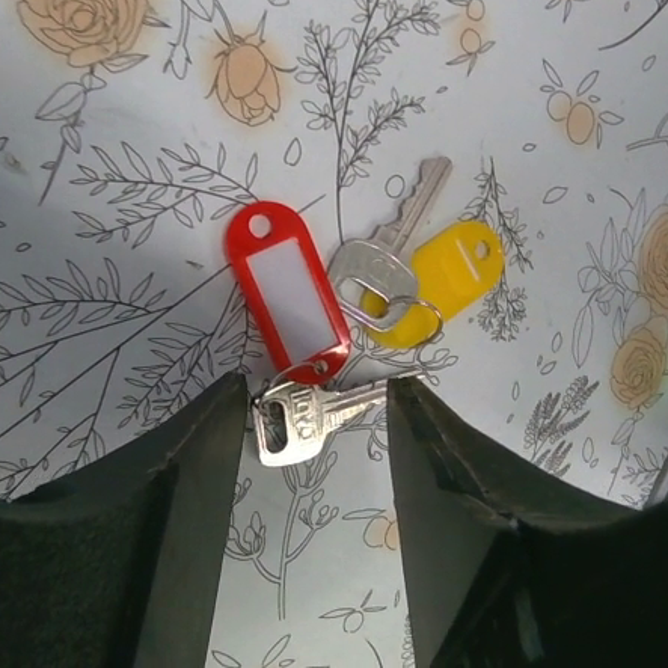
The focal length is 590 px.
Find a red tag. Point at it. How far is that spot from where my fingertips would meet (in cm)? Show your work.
Where the fingertips would meet: at (312, 387), depth ≈ 14.9 cm
Red tag: at (272, 254), depth ≈ 14.8 cm
Ahead = object depth − fingertip depth = 14.8 − 14.9 = -0.1 cm
Right of the fingertips ≈ -1.0 cm
Down from the fingertips ≈ -3.4 cm
Distance = √(ahead² + right² + down²) = √((-0.1)² + (-1.0)² + (-3.4)²) = 3.5 cm
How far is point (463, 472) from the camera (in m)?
0.08
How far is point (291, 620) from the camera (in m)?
0.17
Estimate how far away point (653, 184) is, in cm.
19.9
